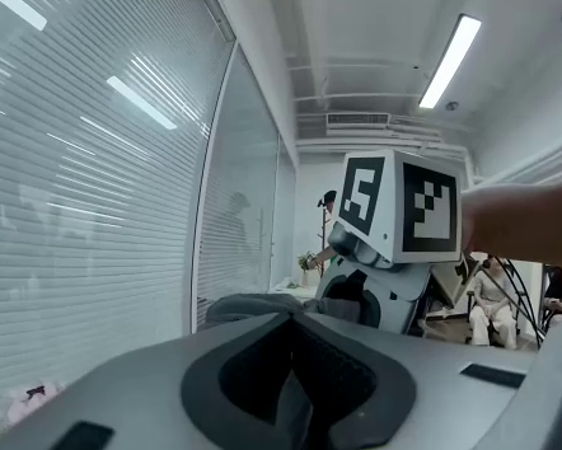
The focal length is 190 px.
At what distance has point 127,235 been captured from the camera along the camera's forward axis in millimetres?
455

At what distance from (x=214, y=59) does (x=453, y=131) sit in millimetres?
3431

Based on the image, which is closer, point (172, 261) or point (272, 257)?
point (172, 261)

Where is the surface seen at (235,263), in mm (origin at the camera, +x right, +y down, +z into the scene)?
(-248, 213, 1028)

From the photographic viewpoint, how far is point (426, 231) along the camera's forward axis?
0.303 feet

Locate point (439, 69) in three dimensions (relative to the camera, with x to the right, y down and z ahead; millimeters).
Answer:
(1341, -1329, 1039)

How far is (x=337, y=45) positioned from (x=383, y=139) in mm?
1357

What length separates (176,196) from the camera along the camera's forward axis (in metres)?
0.624

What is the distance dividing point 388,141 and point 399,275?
2844 millimetres

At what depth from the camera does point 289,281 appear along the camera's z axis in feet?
6.617

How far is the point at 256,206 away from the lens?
129.5cm

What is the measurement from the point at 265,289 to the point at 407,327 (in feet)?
4.859

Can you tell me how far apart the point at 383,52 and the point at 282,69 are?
3.720ft

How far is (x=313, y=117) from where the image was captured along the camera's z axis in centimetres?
252.3

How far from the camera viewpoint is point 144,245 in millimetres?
509

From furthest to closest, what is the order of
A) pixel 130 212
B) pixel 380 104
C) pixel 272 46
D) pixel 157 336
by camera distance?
1. pixel 380 104
2. pixel 272 46
3. pixel 157 336
4. pixel 130 212

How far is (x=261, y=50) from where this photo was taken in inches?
44.97

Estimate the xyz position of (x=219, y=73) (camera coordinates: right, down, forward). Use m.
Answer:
(-0.306, -0.733, 0.755)

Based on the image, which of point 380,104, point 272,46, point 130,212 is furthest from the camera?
point 380,104

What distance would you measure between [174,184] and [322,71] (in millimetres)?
2195

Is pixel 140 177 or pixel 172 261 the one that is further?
pixel 172 261

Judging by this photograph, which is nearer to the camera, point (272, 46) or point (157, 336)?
point (157, 336)

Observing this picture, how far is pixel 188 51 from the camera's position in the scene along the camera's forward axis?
1.795ft
